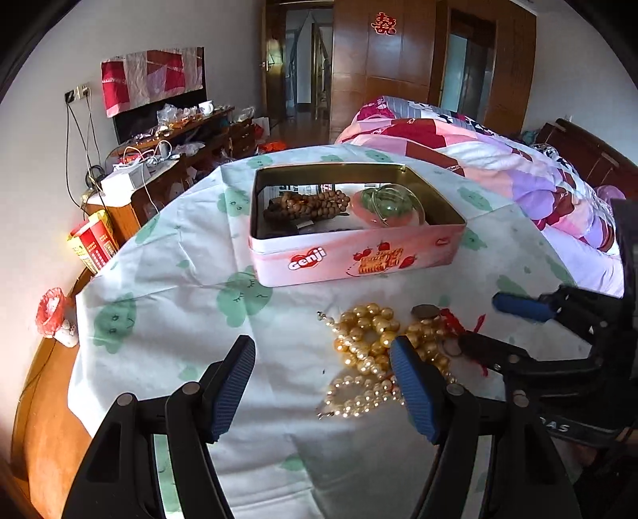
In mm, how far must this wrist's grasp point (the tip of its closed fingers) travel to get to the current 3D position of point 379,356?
42

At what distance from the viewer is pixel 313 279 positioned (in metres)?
0.202

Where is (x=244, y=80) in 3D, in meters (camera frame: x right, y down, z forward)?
(-0.830, -2.088, 1.928)

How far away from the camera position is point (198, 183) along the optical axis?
321 millimetres

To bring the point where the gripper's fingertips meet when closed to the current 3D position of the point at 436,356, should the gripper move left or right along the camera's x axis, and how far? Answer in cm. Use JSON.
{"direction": "right", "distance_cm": 7.5}

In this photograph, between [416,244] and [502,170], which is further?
[502,170]

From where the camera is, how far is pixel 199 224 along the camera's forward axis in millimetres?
247

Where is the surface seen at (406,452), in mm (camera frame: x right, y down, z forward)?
(49, 103, 110)

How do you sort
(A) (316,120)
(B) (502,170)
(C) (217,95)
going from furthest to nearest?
(A) (316,120) → (C) (217,95) → (B) (502,170)

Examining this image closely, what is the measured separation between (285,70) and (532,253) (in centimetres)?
414.3

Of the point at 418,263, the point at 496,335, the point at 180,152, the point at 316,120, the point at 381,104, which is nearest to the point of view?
the point at 496,335

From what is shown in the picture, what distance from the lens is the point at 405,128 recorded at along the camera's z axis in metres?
0.773

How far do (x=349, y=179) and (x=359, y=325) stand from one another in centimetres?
21.0

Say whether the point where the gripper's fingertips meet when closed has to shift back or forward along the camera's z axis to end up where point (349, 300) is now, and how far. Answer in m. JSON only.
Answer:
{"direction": "forward", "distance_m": 0.061}

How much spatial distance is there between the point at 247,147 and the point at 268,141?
0.753 metres

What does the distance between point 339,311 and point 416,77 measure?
3.177 m

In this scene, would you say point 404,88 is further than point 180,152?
Yes

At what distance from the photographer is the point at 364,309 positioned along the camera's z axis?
0.583ft

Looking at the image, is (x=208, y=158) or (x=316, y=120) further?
(x=316, y=120)

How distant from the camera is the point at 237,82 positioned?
181.4 cm

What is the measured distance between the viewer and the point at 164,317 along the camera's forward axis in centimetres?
15.9

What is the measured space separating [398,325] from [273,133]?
325.3cm

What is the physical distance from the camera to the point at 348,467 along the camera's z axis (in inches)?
4.07

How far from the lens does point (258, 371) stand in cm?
14.5

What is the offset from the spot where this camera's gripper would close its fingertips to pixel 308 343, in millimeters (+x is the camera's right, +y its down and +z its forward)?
(-9, 12, 33)

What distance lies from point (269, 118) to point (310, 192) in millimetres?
3228

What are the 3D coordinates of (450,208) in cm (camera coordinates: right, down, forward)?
(13.1, -6.8, 22.0)
